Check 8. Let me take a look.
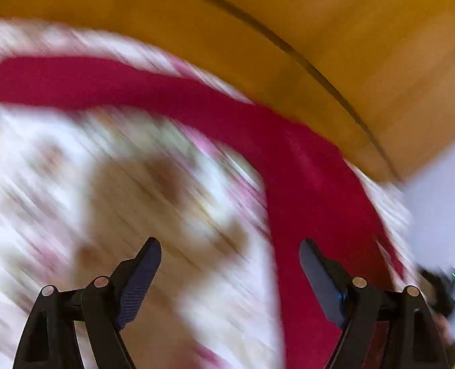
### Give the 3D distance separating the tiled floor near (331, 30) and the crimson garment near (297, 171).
34.2 centimeters.

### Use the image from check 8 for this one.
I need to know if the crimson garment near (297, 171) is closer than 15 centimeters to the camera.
No.

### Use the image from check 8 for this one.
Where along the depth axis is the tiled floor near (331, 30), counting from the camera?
32.1 centimeters.

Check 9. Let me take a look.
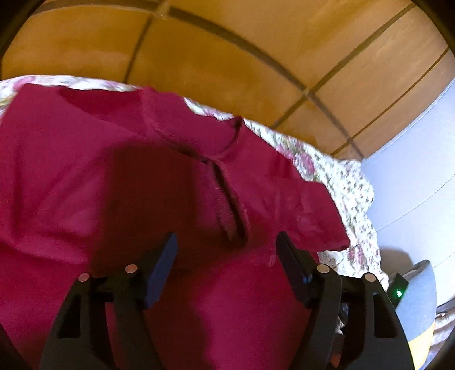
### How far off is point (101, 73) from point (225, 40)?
24.7 centimeters.

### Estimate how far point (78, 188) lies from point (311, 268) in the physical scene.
17.0 centimeters.

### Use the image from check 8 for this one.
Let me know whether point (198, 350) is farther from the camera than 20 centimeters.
No.

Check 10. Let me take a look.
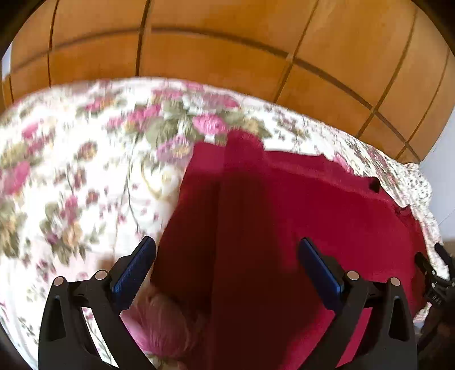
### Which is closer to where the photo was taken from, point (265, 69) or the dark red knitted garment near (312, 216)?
The dark red knitted garment near (312, 216).

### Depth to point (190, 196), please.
13.3 centimeters.

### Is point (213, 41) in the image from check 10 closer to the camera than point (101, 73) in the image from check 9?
No.

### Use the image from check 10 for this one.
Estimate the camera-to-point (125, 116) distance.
21.2 centimeters.

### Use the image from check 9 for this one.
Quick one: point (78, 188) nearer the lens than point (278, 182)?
Yes.

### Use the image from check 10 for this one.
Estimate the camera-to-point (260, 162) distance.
15.6 centimeters.

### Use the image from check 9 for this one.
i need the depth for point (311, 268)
7.2 centimeters.

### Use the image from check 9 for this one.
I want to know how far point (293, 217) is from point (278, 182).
5.8 centimeters.

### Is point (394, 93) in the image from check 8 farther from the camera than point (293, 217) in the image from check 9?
Yes.

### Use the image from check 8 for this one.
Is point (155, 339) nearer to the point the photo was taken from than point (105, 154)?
Yes.

